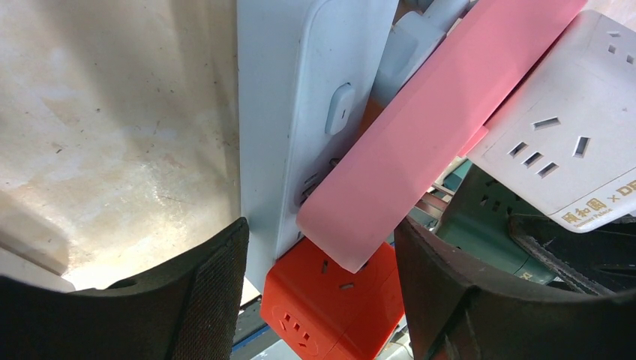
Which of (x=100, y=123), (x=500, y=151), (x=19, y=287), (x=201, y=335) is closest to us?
(x=19, y=287)

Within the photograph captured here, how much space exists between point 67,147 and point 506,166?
15.8cm

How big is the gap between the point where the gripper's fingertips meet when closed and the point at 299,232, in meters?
0.013

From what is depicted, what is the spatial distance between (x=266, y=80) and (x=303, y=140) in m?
0.022

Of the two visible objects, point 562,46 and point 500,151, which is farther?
point 500,151

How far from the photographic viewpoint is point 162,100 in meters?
0.111

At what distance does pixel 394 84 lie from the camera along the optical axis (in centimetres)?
11.8

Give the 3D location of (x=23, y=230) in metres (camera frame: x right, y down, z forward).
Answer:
(-0.105, 0.018, 0.112)

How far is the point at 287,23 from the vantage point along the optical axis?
0.081 meters

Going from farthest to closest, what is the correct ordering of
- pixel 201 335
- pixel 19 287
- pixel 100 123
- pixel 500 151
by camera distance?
1. pixel 500 151
2. pixel 100 123
3. pixel 201 335
4. pixel 19 287

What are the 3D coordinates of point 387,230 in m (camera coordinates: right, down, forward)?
(0.024, 0.019, 0.122)

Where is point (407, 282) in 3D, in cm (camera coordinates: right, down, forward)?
(3.2, 3.9, 12.3)

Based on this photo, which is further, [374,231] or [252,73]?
[374,231]

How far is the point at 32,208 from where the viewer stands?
10.9cm

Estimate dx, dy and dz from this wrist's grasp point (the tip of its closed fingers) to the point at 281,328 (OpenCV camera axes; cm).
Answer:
(-2.1, 5.4, 1.1)

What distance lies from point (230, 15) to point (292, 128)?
44 mm

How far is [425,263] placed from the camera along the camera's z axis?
0.340ft

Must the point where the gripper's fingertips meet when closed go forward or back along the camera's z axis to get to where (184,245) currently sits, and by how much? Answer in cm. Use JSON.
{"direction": "forward", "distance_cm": 2.0}

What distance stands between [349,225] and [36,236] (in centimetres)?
11.5

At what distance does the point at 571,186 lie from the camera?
118 millimetres

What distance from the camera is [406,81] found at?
118mm

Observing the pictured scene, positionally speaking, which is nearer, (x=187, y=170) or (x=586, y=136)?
(x=586, y=136)

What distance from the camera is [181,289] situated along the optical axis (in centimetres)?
7.1

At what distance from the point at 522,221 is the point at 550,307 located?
4.90 inches

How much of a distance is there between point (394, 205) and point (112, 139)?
0.333 feet

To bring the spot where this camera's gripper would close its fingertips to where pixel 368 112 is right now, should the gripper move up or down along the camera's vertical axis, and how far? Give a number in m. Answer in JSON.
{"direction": "up", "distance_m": 0.046}

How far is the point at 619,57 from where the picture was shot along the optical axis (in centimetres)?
10.2
